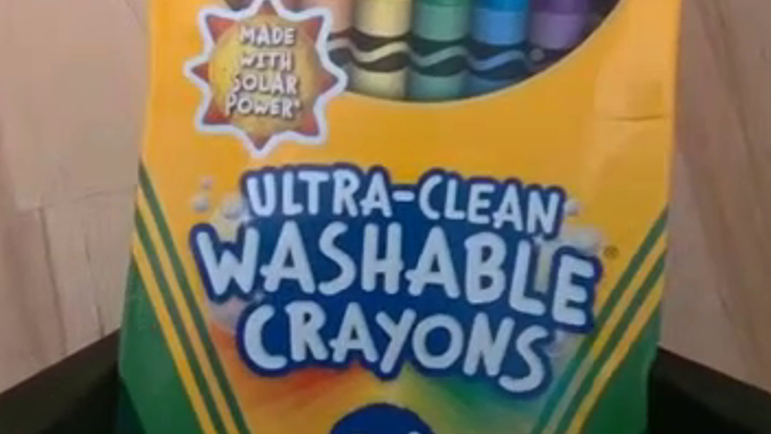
How far must the fingertips go to be at the yellow-green crayon box near x=406, y=229? Round it. Tell me briefly.
About 3cm from the yellow-green crayon box near x=406, y=229.
